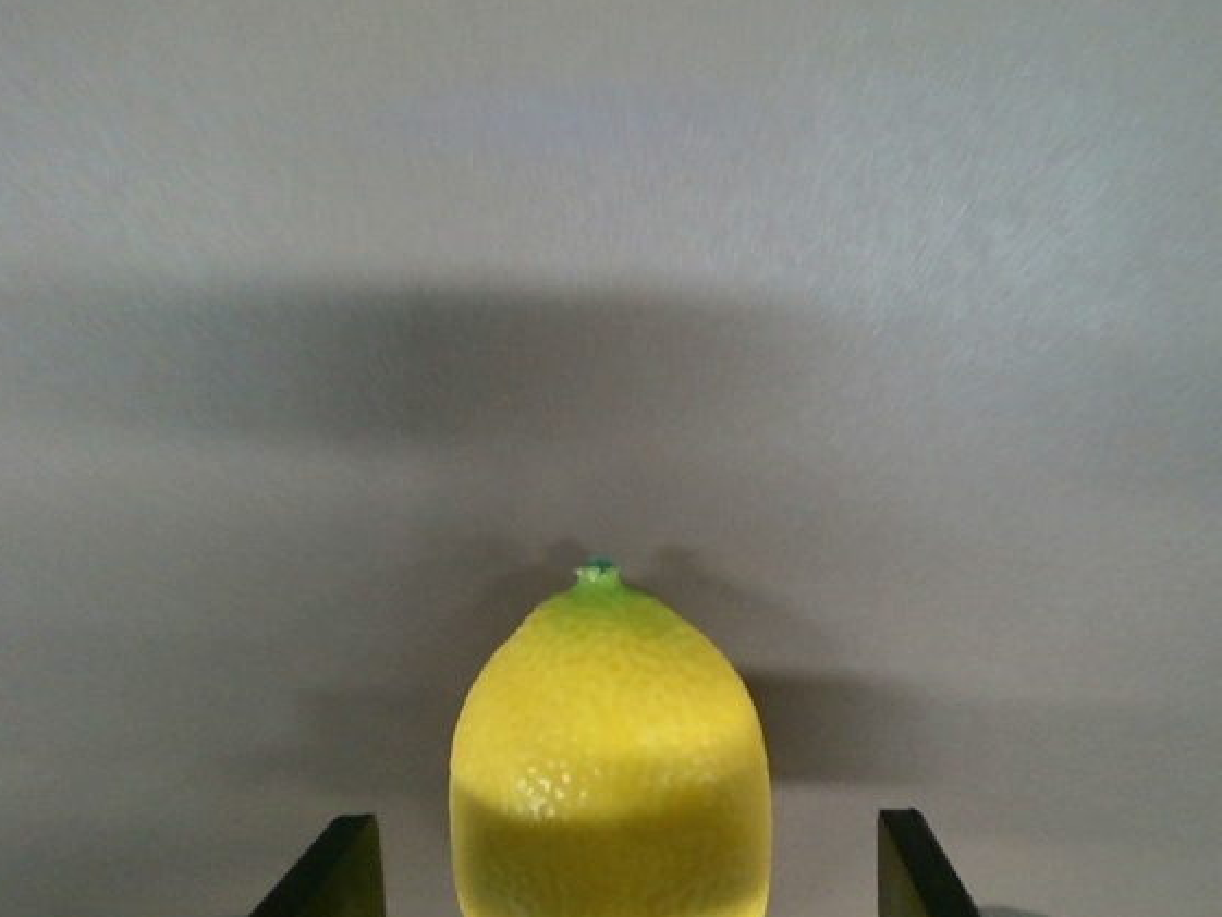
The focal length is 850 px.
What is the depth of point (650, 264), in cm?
16.5
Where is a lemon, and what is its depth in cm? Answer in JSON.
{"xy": [611, 828], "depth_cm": 13.5}
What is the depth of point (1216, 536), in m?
0.18
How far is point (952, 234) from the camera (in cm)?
16.3
